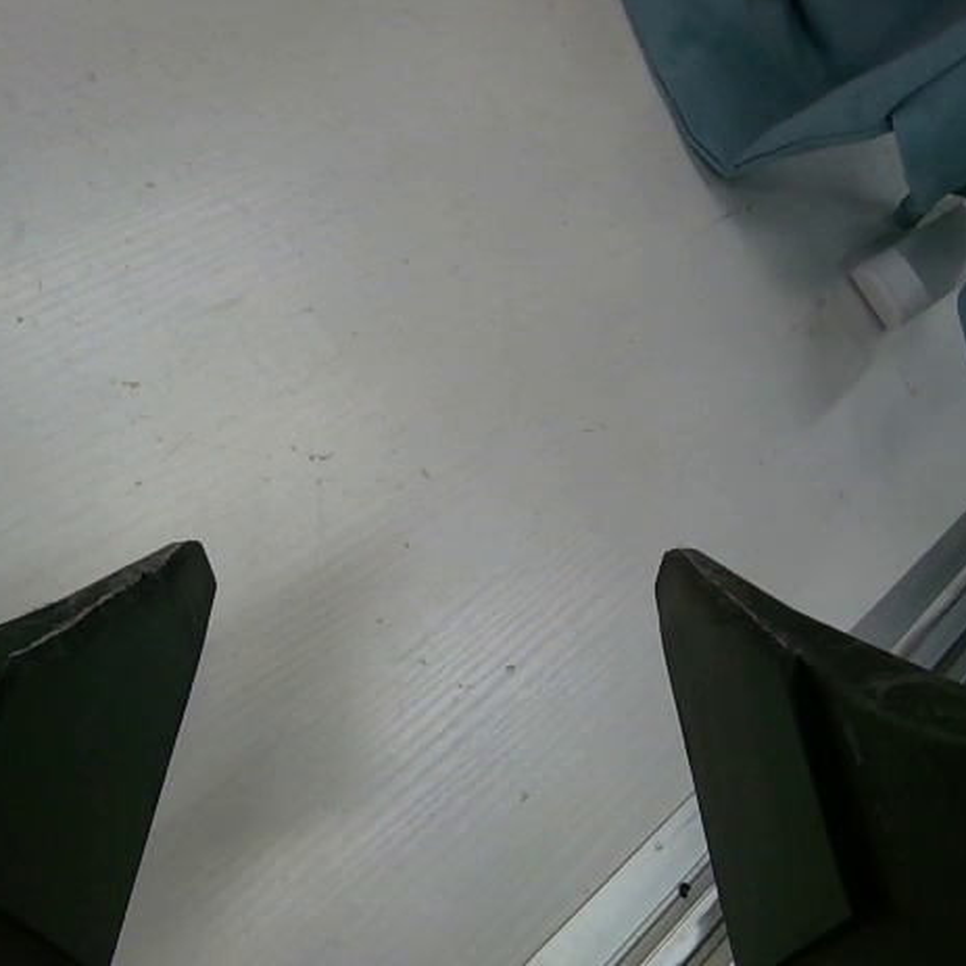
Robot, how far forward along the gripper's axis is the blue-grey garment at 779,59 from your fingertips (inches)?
10.9 inches.
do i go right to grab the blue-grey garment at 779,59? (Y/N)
Y.
